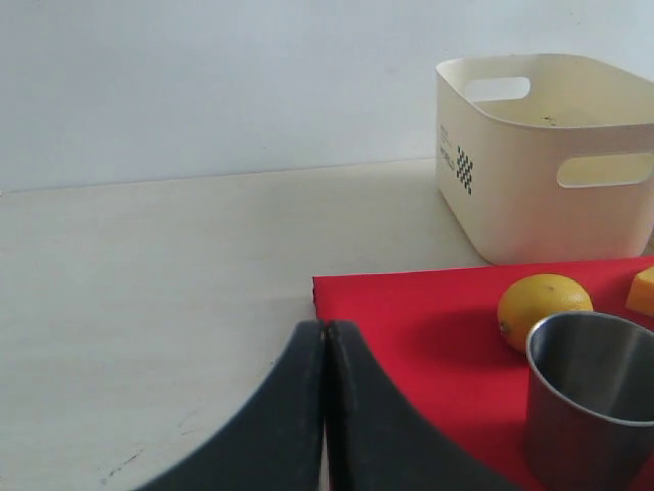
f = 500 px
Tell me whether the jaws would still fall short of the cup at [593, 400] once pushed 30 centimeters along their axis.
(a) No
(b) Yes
a
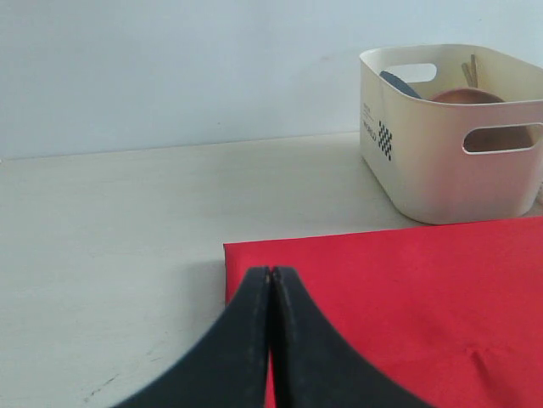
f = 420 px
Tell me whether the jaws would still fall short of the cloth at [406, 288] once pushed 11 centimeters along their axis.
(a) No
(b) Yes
b
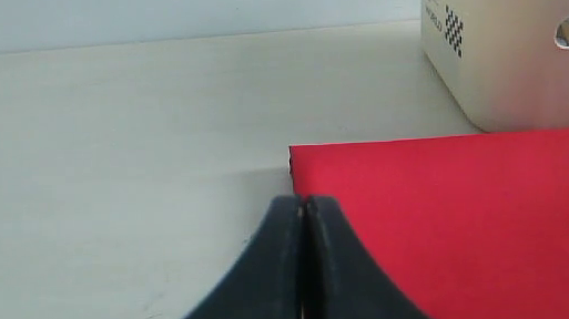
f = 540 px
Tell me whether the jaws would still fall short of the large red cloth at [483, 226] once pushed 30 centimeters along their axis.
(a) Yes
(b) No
b
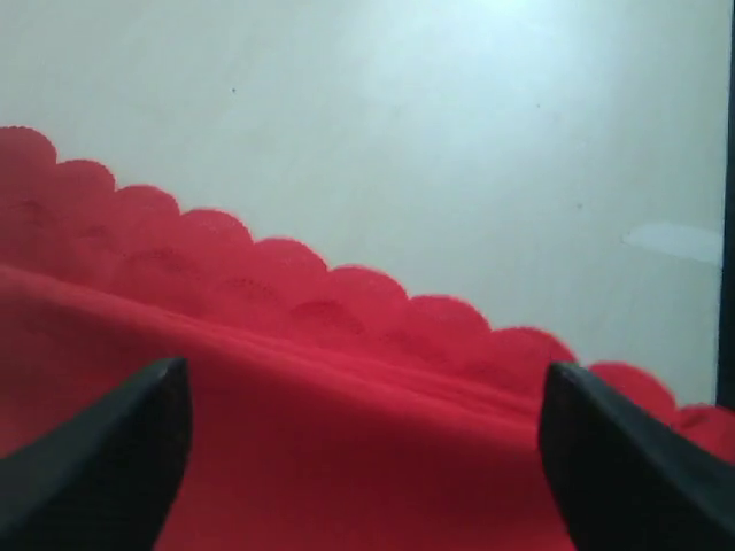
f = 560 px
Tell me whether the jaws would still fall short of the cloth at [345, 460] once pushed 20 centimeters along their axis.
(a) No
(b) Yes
a
